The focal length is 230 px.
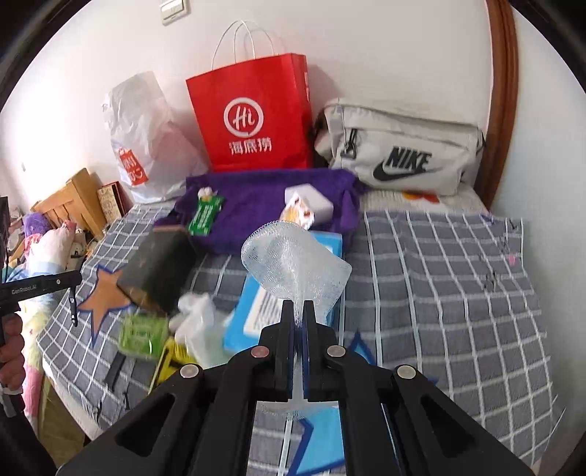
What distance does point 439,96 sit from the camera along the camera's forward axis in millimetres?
365

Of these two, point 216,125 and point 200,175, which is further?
point 200,175

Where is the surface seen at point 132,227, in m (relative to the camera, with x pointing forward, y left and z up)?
(0.433, 0.394, 0.052)

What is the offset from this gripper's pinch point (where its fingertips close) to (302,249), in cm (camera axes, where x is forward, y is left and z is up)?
(0.9, -0.2, 3.6)

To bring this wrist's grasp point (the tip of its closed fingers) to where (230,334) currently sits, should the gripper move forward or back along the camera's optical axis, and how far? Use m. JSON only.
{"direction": "forward", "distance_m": 0.059}

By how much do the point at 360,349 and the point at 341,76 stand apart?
52.5 centimetres

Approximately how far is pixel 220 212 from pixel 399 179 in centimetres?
35.2

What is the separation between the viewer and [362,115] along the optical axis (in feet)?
1.156

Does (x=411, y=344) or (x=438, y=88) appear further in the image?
(x=438, y=88)

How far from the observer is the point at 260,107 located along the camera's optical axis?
36.3cm

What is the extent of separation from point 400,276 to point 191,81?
1.692ft

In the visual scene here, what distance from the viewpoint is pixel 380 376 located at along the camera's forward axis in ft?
0.224

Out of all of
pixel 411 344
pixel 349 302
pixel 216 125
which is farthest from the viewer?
pixel 216 125

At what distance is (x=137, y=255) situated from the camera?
0.269 m

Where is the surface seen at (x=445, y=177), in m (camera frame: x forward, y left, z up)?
(0.367, -0.298, 0.144)

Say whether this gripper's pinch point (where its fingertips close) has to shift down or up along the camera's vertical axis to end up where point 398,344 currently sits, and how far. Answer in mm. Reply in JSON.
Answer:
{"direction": "down", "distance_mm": 65}

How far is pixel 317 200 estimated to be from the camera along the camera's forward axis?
353 mm

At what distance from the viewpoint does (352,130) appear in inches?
14.86

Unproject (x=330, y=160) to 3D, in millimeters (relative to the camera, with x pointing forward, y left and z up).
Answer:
(454, -70, 190)

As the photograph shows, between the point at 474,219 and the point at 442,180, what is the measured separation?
0.102m

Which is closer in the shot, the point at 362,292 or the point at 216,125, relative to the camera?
the point at 362,292

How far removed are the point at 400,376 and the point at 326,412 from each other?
0.156m

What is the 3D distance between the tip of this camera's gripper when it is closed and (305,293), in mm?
12

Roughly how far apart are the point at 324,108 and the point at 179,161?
33.5cm

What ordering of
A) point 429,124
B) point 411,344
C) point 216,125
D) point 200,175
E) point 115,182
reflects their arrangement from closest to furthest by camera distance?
point 411,344 → point 429,124 → point 216,125 → point 200,175 → point 115,182

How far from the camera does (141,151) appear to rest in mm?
360

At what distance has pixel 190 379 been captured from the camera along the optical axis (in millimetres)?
60
